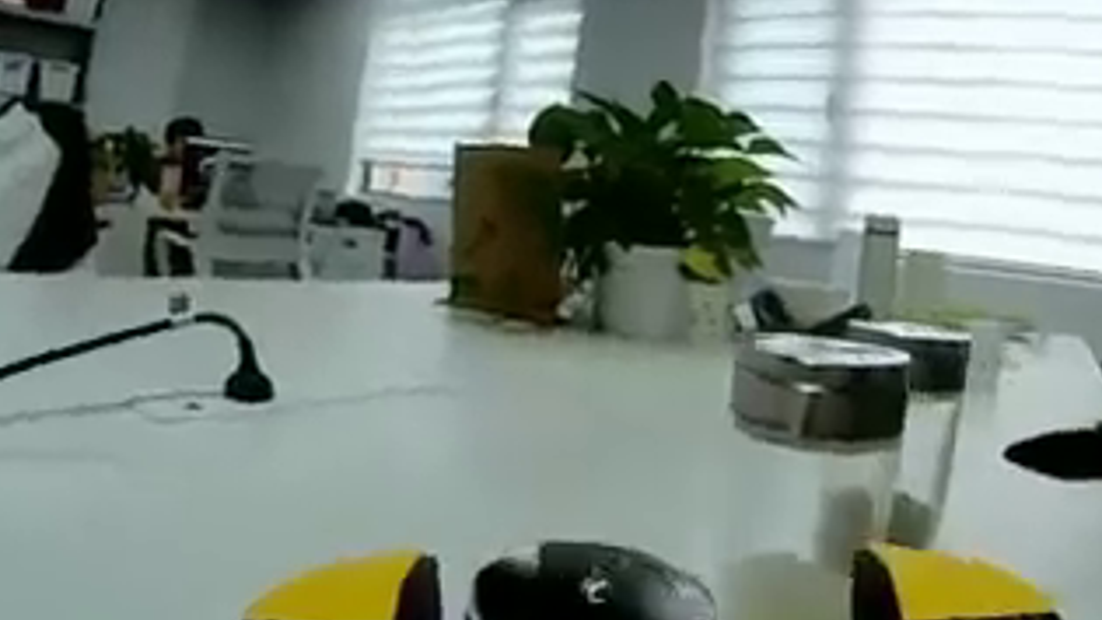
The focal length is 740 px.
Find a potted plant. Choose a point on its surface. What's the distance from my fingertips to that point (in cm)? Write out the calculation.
Where the fingertips would meet: pixel (640, 518), depth ≈ 12.4 cm
Potted plant: pixel (666, 187), depth ≈ 96.6 cm
Forward = object depth - fingertip depth = 96.6 - 12.4 = 84.2 cm
Right of the fingertips ≈ 1.8 cm
Down from the fingertips ≈ -11.2 cm
Total distance = sqrt(forward^2 + right^2 + down^2) = sqrt(84.2^2 + 1.8^2 + (-11.2)^2) = 85.0 cm
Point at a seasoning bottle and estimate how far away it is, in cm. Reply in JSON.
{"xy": [820, 408], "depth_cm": 19.0}
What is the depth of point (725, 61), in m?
2.78
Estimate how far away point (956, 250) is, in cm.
227.2
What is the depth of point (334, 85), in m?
4.24
